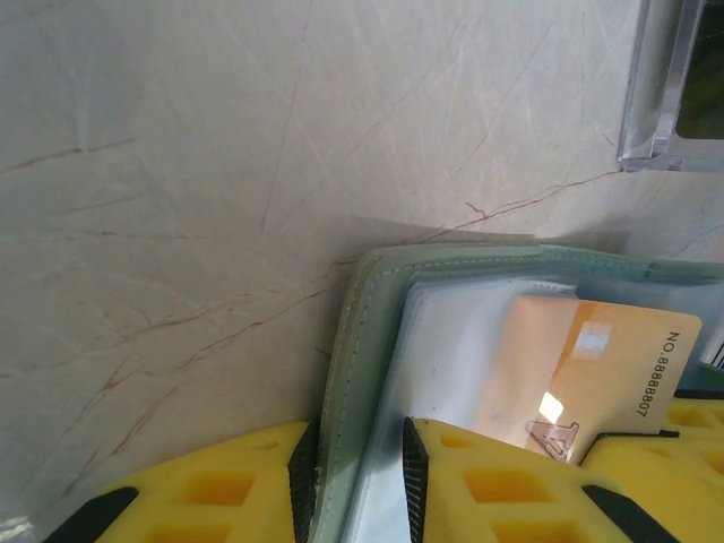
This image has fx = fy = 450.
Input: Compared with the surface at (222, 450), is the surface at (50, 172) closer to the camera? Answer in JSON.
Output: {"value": true}
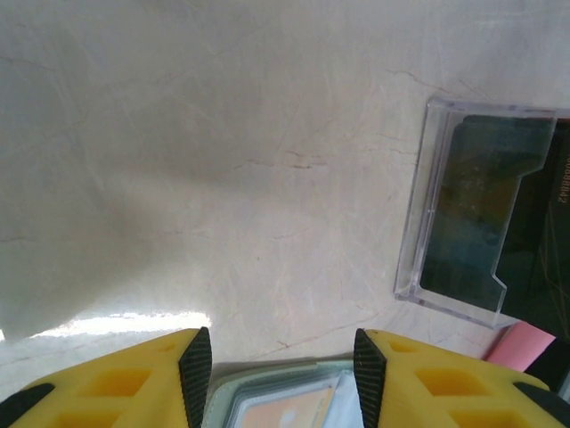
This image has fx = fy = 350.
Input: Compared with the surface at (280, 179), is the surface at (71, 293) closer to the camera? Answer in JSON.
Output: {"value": true}
